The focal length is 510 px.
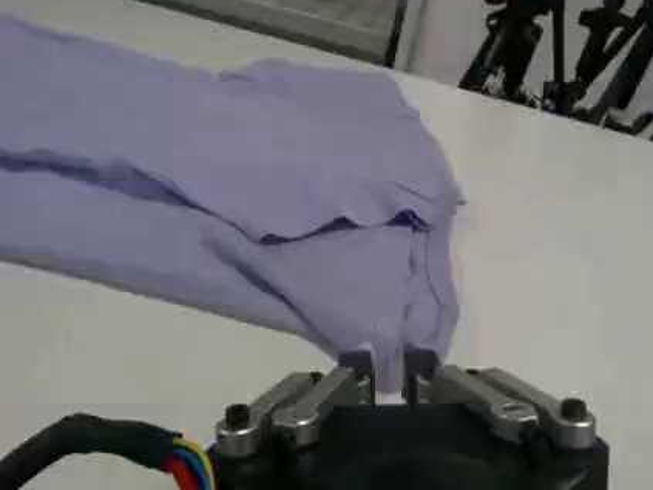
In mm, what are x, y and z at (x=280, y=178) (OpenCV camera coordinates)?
(-34, -50, 391)

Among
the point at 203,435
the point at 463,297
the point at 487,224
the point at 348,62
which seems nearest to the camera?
the point at 203,435

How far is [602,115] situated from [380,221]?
3.044ft

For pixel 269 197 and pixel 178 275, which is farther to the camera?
pixel 269 197

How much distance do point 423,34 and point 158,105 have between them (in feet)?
3.411

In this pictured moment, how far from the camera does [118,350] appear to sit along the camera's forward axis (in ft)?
0.838

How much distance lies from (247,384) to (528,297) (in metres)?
0.192

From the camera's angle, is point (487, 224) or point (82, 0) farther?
point (82, 0)

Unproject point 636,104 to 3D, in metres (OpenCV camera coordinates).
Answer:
(0.723, -0.328, 1.124)

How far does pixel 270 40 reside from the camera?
0.655 m

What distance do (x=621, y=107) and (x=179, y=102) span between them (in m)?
1.021

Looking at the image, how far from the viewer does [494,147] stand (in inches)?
20.22

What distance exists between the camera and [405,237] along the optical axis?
1.170ft

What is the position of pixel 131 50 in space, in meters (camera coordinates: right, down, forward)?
(-0.201, -0.202, 0.553)

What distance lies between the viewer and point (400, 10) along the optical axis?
874 mm

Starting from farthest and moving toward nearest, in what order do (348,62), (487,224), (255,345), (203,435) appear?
(348,62) → (487,224) → (255,345) → (203,435)

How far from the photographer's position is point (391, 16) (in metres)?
1.132

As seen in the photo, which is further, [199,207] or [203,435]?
[199,207]

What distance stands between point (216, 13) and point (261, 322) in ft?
3.179

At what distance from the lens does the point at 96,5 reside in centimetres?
65.4

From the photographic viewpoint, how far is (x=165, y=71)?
524mm

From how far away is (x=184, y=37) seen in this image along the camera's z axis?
61.4cm

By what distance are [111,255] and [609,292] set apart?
1.071 ft
